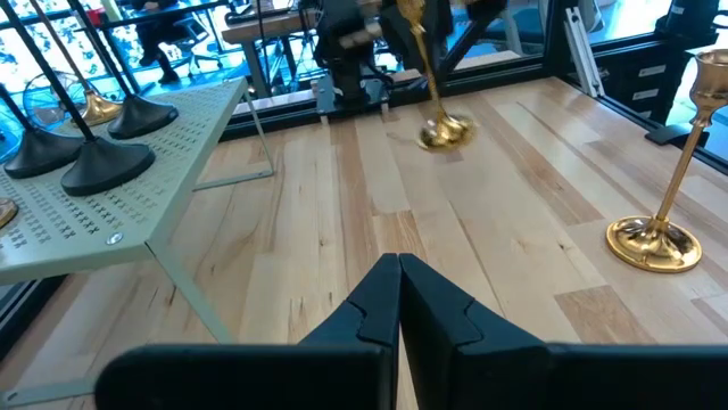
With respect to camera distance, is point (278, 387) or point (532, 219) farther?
point (532, 219)

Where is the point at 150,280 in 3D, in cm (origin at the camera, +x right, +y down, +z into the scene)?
(-23.8, 7.9, 40.3)

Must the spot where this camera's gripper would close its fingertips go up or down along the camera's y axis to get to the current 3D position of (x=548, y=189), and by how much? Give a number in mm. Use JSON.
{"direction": "up", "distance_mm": 41}

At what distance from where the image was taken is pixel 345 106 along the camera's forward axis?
65.3 centimetres

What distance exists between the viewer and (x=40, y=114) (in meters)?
3.131

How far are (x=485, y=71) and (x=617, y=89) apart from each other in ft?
0.821

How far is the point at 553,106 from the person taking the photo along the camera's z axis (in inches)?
22.79

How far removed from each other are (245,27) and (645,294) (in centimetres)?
186.9

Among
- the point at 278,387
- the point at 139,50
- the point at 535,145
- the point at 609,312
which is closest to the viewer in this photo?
the point at 278,387

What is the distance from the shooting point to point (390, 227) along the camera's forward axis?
409 mm

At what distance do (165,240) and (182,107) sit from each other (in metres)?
0.238

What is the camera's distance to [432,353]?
0.069 m

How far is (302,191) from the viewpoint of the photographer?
49.5 centimetres

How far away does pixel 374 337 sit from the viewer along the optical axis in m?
0.060

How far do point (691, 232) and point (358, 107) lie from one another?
0.487m

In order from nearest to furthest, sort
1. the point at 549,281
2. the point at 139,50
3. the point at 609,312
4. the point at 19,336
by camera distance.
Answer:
the point at 609,312 < the point at 549,281 < the point at 19,336 < the point at 139,50

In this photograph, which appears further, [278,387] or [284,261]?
[284,261]

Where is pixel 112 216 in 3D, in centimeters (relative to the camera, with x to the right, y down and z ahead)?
(-17.1, 0.5, 24.5)

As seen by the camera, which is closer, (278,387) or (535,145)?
(278,387)

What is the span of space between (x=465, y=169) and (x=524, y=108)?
200 millimetres

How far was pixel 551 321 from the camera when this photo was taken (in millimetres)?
286

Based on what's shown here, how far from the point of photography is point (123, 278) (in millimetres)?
414

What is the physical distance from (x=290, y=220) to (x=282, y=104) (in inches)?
14.56

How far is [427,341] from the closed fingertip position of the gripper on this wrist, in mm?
37

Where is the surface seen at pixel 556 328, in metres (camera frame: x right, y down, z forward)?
(0.146, 0.092, 0.281)

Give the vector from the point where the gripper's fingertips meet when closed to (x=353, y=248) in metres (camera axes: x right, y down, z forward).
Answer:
(-0.024, 0.023, 0.282)

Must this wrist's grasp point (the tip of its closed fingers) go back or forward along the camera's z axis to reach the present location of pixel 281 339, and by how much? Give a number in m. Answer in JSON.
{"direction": "forward", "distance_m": 0.205}
